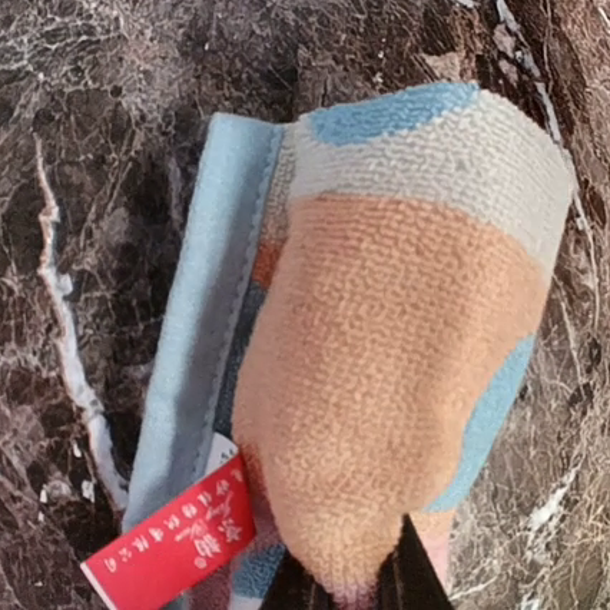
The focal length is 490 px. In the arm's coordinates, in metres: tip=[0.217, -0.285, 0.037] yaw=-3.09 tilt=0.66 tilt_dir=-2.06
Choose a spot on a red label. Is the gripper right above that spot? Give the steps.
Red label: at (198, 531)
Spot straight below the gripper: (314, 491)
Error right in the image: about -0.033 m
Error up in the image: about 0.007 m, after correcting for the viewing angle (in raw pixels, the point is below the landing spot)
Image right, in the arm's axes = (cos(yaw), sin(yaw)) = (cos(-3.09), sin(-3.09)) = (-0.999, -0.052)
Image up, in the arm's axes = (-sin(yaw), cos(yaw)) = (0.052, -0.999)
Move = error right * image right + error up * image up = -0.033 * (-0.999, -0.052) + 0.007 * (0.052, -0.999) = (0.033, -0.005) m
New position = tip + move = (0.217, -0.285) + (0.033, -0.005) = (0.250, -0.290) m
Distance to move = sqrt(0.033^2 + (-0.005)^2) = 0.033 m
Lined up (within 0.02 m)? 0.033 >= 0.02, so no
